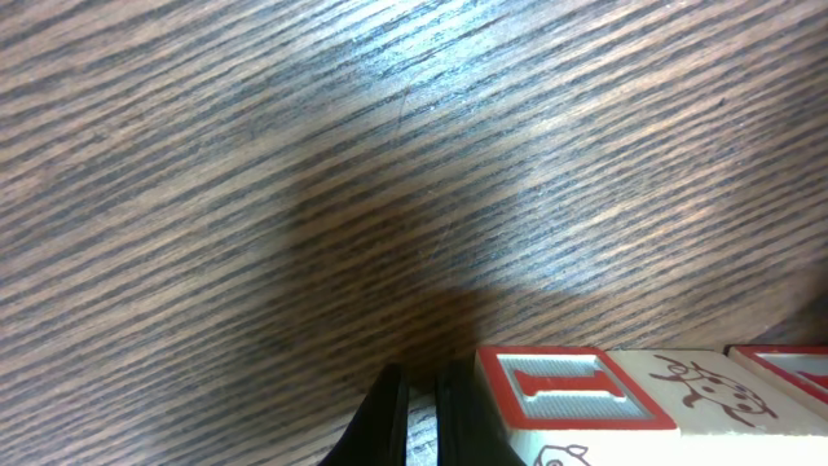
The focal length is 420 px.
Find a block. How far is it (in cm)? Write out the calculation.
Pixel: (582, 418)
Edges: (496, 406), (659, 406)
Apparent size = 659 - 496 = 163 px
Physical size ≈ 3.0 cm
Depth = focal length × physical size / apparent size = 420 × 3.0 / 163 = 7.7 cm
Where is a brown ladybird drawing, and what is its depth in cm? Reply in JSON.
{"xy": [714, 388], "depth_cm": 8.1}
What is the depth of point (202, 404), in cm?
9.6
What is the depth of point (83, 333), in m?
0.091
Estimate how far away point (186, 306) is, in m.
0.091
